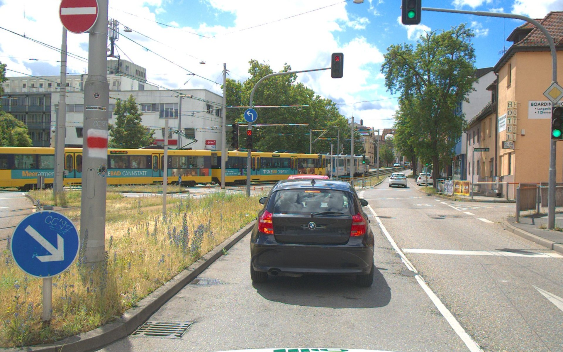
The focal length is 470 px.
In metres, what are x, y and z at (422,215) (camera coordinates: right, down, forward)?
(5.12, 1.51, 17.83)

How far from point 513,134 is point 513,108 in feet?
4.69

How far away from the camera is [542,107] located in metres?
27.6

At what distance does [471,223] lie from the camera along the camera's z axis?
589 inches

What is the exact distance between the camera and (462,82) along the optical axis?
117 feet

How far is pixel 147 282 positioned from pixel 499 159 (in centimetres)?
3106

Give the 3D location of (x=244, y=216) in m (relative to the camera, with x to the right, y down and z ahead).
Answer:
(-1.19, 1.19, 13.72)

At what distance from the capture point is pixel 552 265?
837 centimetres

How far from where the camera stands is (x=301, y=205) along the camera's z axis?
765 centimetres

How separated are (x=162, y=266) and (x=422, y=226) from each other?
9.81 metres

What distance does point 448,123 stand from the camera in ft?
122

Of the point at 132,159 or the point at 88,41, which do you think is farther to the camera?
the point at 132,159

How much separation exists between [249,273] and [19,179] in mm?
36512

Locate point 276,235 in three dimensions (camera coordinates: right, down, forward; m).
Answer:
(-0.12, 0.78, 6.17)

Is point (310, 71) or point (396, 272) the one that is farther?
point (310, 71)

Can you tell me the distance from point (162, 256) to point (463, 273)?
478 cm

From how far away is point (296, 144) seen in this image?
77.8m

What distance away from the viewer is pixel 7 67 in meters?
77.4

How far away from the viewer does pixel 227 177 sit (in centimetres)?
4770

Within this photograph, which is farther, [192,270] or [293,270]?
[192,270]

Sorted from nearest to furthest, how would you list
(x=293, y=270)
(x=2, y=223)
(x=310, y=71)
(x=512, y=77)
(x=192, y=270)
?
(x=293, y=270) < (x=192, y=270) < (x=2, y=223) < (x=310, y=71) < (x=512, y=77)

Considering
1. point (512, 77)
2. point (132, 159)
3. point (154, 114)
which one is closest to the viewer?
point (512, 77)

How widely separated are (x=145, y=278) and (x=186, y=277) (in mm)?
610
